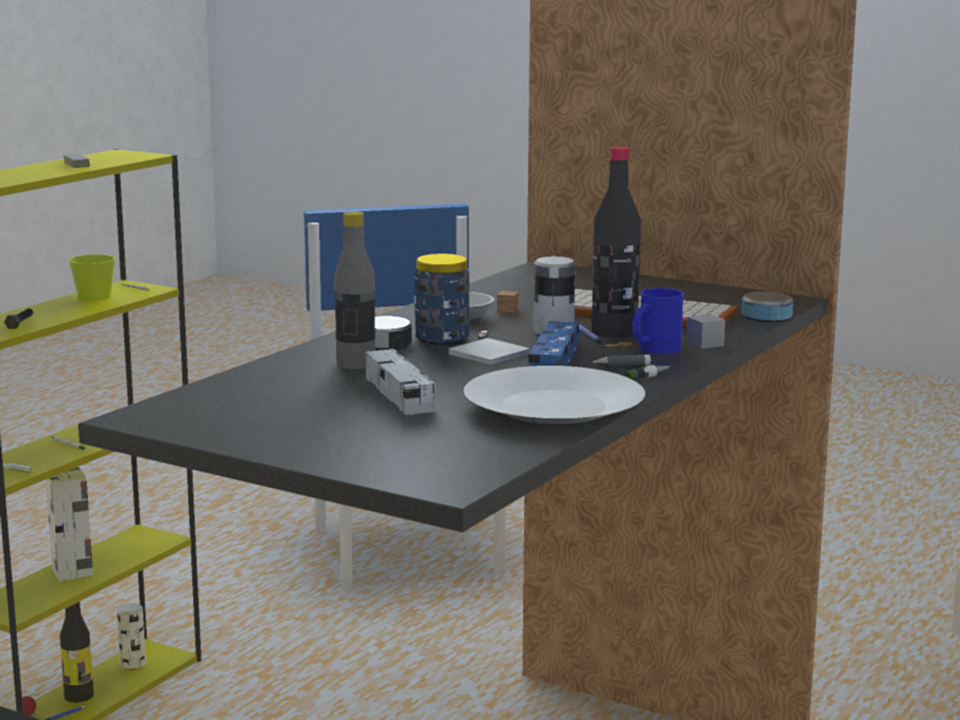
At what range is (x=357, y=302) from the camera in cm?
236.1

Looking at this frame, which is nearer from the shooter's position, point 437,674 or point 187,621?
point 437,674

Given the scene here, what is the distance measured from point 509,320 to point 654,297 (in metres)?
0.311

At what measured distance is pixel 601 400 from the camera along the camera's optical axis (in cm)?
222.4

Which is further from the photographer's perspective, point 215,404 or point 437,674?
point 437,674

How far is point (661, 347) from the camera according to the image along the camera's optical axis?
2.476m

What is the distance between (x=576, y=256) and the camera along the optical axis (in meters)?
3.085

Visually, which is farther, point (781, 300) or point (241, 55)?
point (241, 55)

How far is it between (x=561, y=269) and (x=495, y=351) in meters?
0.185

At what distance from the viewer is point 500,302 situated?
8.952 ft

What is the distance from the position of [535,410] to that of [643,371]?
23.2 centimetres

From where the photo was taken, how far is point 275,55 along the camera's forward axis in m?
6.720

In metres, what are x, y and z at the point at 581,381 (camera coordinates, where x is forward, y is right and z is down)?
(2.284, 0.146, 0.031)

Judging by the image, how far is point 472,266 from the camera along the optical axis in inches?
254.73

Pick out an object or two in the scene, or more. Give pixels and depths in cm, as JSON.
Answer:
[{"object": "box", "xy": [401, 382], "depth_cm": 217.5}, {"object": "can", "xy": [553, 291], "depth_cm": 253.9}]

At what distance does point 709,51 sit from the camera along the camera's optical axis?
2846 millimetres

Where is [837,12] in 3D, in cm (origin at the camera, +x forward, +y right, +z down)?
(271.0, 60.8, -59.1)

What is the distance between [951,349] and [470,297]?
129.09 inches
